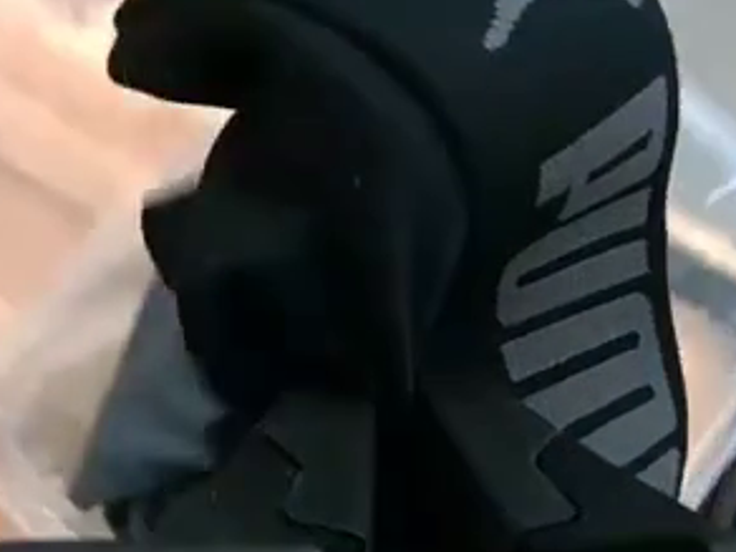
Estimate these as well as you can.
Camera distance of the spot at pixel [485, 18] (m)?
Answer:
0.100 meters
Which is the far one, the spot at pixel [18, 452] or the white-lettered waistband located at [591, 165]?
Answer:
the spot at pixel [18, 452]
At what distance from the camera does the bunched cloth located at [278, 293] appear (m)?
Answer:
0.101 meters
Check which of the spot at pixel [195, 31] and the spot at pixel [696, 255] is farther from the camera.
Answer:
the spot at pixel [696, 255]
